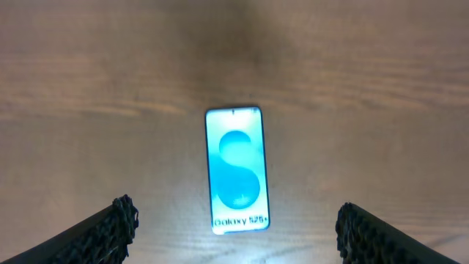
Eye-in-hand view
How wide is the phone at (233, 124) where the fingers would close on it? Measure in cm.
7.4
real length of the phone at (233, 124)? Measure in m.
0.159
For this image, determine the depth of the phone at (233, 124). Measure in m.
0.311
